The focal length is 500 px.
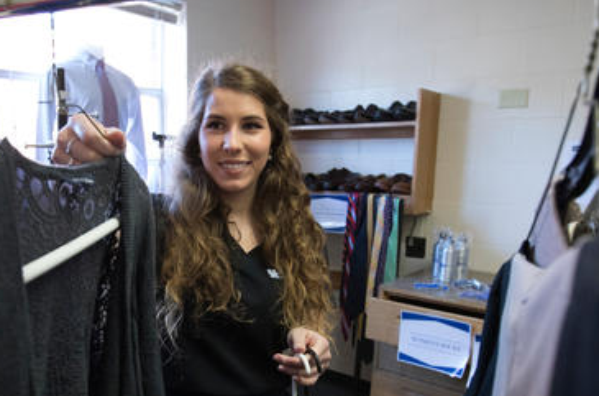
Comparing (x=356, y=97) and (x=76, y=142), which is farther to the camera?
(x=356, y=97)

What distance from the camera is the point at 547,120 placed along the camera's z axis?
2860 mm

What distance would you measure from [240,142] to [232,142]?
0.02 meters

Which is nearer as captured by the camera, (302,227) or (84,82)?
(302,227)

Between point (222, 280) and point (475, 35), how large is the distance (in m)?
2.43

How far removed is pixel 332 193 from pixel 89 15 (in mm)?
1695

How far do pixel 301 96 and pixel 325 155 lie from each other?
0.46m

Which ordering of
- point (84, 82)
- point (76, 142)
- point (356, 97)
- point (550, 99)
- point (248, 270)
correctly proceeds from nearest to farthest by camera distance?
1. point (76, 142)
2. point (248, 270)
3. point (84, 82)
4. point (550, 99)
5. point (356, 97)

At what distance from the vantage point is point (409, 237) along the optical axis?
3204 mm

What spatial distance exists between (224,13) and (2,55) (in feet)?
4.59

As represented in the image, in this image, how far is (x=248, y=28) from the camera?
137 inches

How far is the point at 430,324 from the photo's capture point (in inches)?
89.5

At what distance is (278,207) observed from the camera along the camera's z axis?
1.40 m

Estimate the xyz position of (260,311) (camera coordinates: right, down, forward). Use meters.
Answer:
(-0.10, 0.28, 1.21)

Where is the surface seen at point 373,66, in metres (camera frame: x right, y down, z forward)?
(0.42, -0.79, 3.37)

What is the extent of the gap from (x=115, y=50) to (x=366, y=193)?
168 centimetres

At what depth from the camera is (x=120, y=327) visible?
29.7 inches

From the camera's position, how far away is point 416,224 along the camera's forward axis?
319cm

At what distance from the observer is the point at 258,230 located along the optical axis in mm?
1362

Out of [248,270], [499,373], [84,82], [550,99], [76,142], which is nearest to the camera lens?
[499,373]

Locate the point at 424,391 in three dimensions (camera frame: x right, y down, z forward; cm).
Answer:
(57, 92, 235)

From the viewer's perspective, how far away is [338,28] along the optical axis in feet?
11.4

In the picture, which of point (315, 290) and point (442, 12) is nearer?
point (315, 290)
